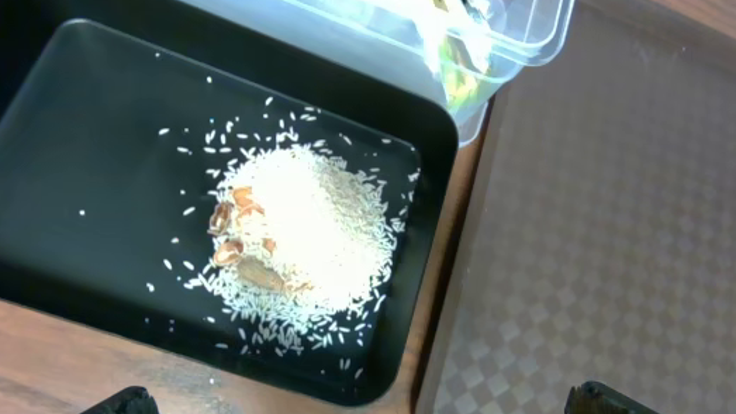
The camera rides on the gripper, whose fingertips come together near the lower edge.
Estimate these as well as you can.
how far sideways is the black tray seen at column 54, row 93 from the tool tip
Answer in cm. Something like 18.6 cm left.
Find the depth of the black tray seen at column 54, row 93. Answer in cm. The depth is 27.5 cm.
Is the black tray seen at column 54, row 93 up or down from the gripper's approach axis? Move the gripper up.
